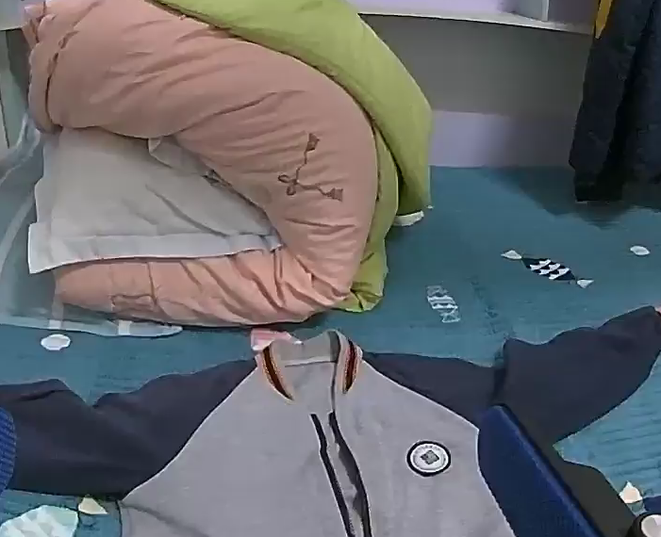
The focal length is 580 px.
Operator: Estimate how far from the lens the spot at pixel (499, 205) is.
Robot: 1226 millimetres
Operator: Find the distance between the spot at pixel (478, 347) and the camera.
Robot: 818 millimetres
Operator: Which one is closer to the lens, the spot at pixel (57, 178) or the spot at pixel (563, 11), in this image?
Robot: The spot at pixel (57, 178)
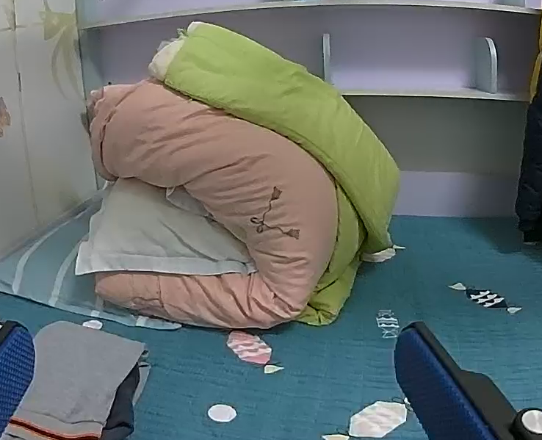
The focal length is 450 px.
Operator: Estimate how far from the lens the spot at pixel (149, 343) is.
Robot: 805 millimetres
Operator: Find the distance between the spot at pixel (70, 250) and the camera.
Robot: 966 millimetres
Operator: Which one is closer to the lens, the spot at pixel (239, 268) or the spot at pixel (310, 386), in this image?
Robot: The spot at pixel (310, 386)
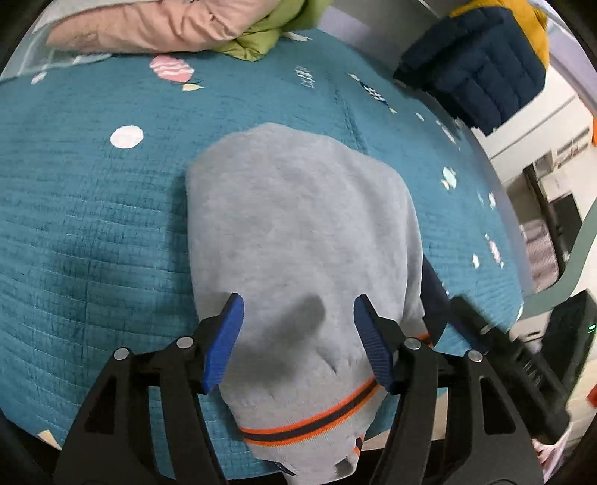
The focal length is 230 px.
Operator: Estimate how far from the lens the spot at pixel (149, 181) is.
Robot: 185 millimetres
Operator: Find the distance between the spot at pixel (205, 219) and the camera.
Robot: 137 millimetres
Operator: Which one is closer to the lens, the spot at pixel (286, 365) or the spot at pixel (388, 408), in this image?
Robot: The spot at pixel (286, 365)
